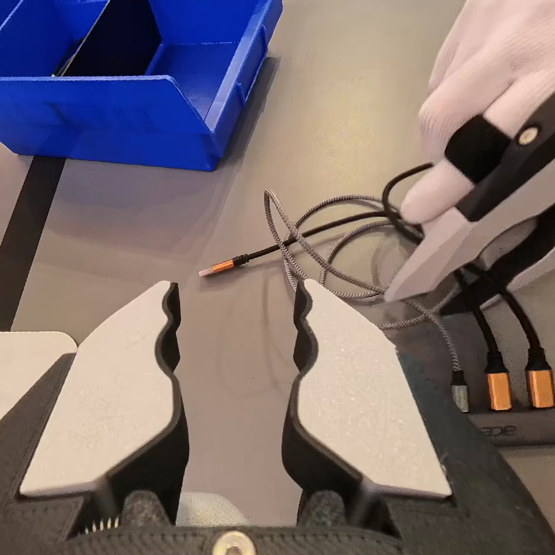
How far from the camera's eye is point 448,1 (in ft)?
1.340

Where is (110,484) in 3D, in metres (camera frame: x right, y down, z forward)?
(-0.030, 0.037, 0.055)

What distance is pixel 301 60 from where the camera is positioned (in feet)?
1.315

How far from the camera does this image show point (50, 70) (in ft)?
1.439

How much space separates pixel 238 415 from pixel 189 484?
5.6cm

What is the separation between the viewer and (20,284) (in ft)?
1.018

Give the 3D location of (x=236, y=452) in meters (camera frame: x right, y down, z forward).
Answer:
(-0.029, 0.119, 0.223)

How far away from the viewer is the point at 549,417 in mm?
203

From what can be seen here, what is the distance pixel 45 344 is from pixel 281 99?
1.068 ft

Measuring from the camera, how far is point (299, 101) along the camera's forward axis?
0.372 meters

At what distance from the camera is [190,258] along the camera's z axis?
30.1 centimetres

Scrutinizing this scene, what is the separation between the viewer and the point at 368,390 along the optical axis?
0.265 feet

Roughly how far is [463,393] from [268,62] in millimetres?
377

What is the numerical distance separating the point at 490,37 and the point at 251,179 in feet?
0.649

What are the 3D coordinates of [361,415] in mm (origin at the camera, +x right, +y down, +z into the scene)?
(17, 30, 74)

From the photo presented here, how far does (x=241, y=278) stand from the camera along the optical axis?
0.937 feet

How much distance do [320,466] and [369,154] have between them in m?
0.308
